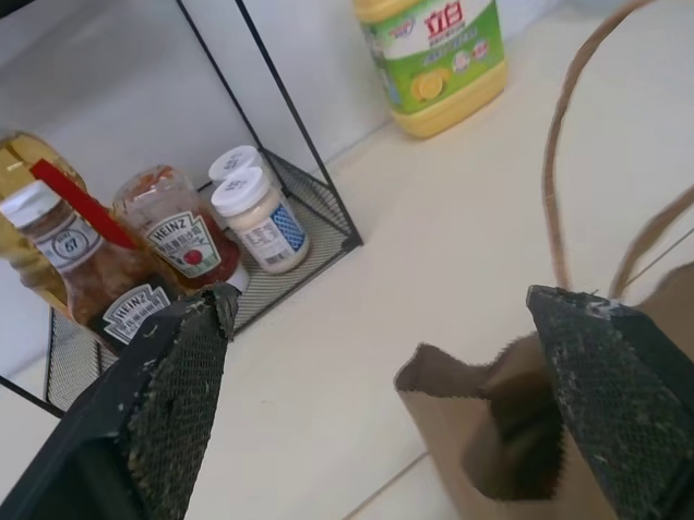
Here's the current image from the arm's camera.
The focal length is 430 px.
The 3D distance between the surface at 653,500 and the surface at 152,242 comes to 16 in.
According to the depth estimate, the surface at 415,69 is 19 in from the camera.
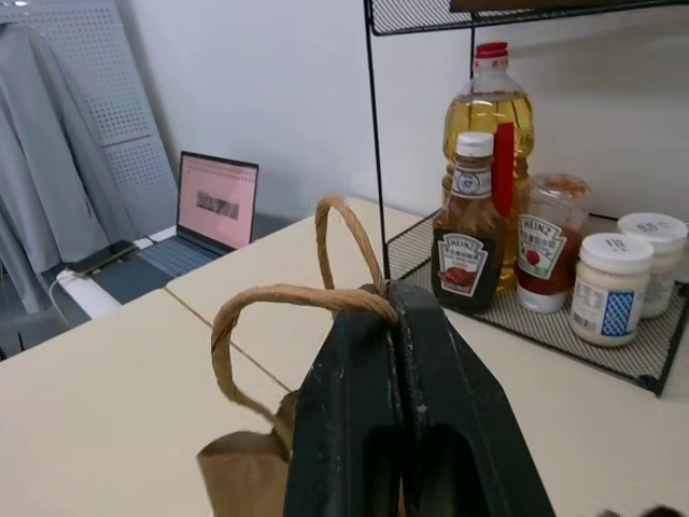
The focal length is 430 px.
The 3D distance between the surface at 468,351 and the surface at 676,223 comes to 18 in.
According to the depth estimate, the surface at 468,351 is 3 in from the camera.
